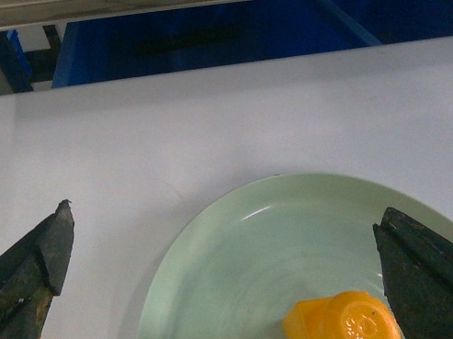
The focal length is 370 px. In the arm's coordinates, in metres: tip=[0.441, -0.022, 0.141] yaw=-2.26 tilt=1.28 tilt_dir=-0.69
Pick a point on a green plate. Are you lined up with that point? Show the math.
Green plate: pixel (284, 241)
Going straight down, the gripper lands at: (219, 335)
Offset right in the picture ≈ 0.038 m
Offset up in the picture ≈ 0.045 m
Picture right, in the arm's axes = (cos(yaw), sin(yaw)) = (cos(-2.26), sin(-2.26)) = (-0.636, -0.772)
Picture up, in the arm's axes = (-sin(yaw), cos(yaw)) = (0.772, -0.636)
Move = offset right · picture right + offset up · picture up = 0.038 · (-0.636, -0.772) + 0.045 · (0.772, -0.636) = (0.011, -0.058) m
New position = tip + move = (0.441, -0.022) + (0.011, -0.058) = (0.452, -0.080) m
Distance to move = √(0.011² + (-0.058)²) = 0.059 m
Lined up (within 0.02 m)? 0.059 ≥ 0.02, so no
